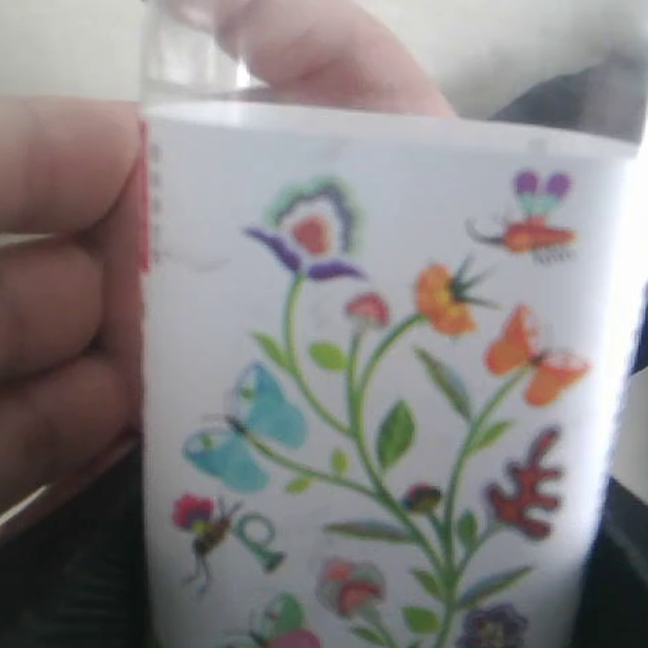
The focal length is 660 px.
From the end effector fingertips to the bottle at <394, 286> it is 6.1 cm.
